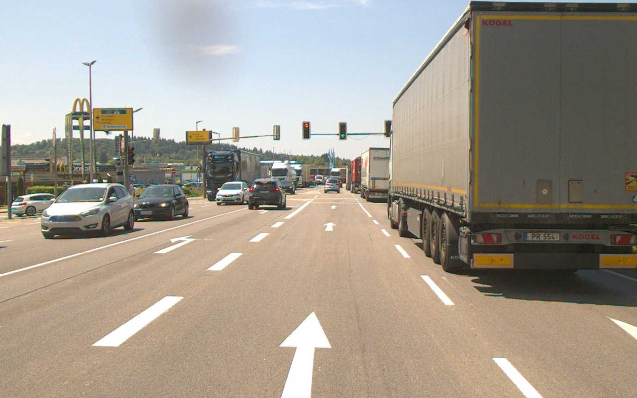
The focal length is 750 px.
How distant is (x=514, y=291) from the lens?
10.6 metres

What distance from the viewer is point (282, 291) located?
1066 cm

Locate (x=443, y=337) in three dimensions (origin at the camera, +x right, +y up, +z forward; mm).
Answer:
(1261, -1330, 7541)

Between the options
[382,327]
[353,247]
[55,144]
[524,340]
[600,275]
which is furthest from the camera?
[55,144]

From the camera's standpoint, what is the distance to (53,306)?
906 cm

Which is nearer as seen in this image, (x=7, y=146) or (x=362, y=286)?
(x=362, y=286)

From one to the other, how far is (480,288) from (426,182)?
16.7ft

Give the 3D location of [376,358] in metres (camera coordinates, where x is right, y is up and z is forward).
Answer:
(0.52, -1.35, 6.71)

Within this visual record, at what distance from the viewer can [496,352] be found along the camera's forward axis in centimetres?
698

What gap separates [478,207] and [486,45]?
2108 millimetres

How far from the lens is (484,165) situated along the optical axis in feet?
33.0

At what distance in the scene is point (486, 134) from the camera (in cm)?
1010

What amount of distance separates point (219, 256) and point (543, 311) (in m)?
7.65

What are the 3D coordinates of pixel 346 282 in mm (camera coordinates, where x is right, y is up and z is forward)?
(432, -1231, 11650)

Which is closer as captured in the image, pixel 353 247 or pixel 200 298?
pixel 200 298

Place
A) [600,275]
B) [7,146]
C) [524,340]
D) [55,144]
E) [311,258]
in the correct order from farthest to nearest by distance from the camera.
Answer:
1. [7,146]
2. [55,144]
3. [311,258]
4. [600,275]
5. [524,340]

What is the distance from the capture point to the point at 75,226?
69.3 ft

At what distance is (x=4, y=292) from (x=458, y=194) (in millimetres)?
6542

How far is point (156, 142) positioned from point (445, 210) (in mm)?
59828

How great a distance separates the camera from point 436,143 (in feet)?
46.9

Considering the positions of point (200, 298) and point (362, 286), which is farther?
point (362, 286)

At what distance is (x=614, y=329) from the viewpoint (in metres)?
8.01

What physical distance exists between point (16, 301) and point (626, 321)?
7.29m
